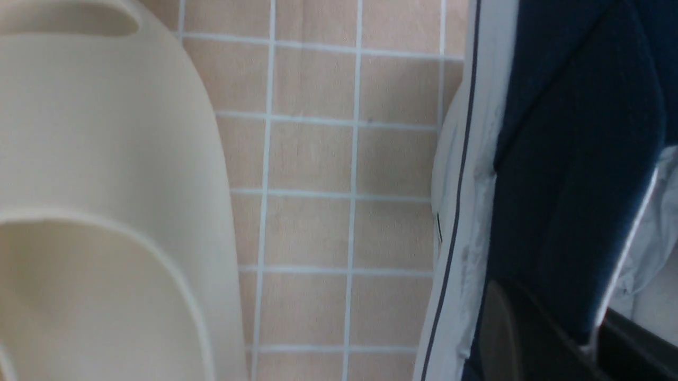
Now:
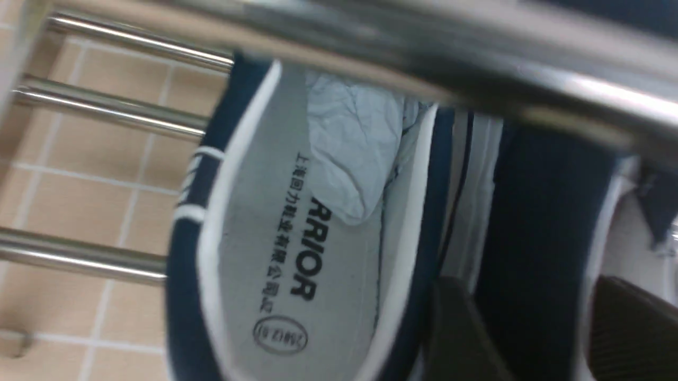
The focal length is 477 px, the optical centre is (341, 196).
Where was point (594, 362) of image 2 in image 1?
on the gripper
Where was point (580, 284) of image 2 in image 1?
moved
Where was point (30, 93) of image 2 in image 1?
out of view
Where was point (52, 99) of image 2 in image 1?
out of view
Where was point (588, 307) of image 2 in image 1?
on the gripper
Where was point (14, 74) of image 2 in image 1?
out of view
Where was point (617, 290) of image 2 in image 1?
on the gripper
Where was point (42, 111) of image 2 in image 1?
out of view
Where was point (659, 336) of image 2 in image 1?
on the gripper
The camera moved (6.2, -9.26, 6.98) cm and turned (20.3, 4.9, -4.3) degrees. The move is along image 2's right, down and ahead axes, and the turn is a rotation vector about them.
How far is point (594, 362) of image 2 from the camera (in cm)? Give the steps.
Same point in image 1: it moves with the camera, so can't triangulate
Depth by eye ≈ 11.1 cm
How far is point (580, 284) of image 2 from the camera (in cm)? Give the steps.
Same point in image 1: it moved, so can't triangulate
Depth by eye ≈ 11.4 cm
